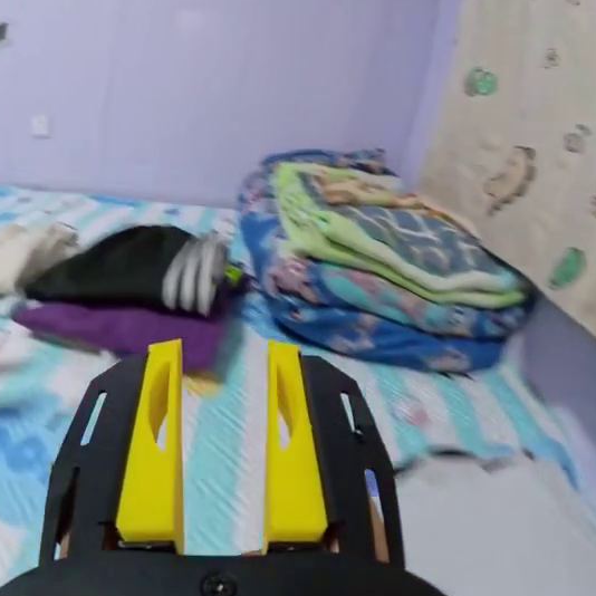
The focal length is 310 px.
The camera sees the spot at pixel (338,478) at a depth of 68 millimetres.
For the spot at pixel (105,478) versus the spot at pixel (319,440), the deeper object is the spot at pixel (319,440).
Between the spot at pixel (117,380) and the spot at pixel (345,532), the nearer to the camera turns out to be the spot at pixel (345,532).
In this image, the depth of the spot at pixel (319,467) is roughly 70 millimetres.
The z-distance from the camera to the spot at pixel (303,520) is 57 millimetres.
The real-world distance between the spot at pixel (319,467) and the spot at pixel (117,380) is approximately 64 millimetres.
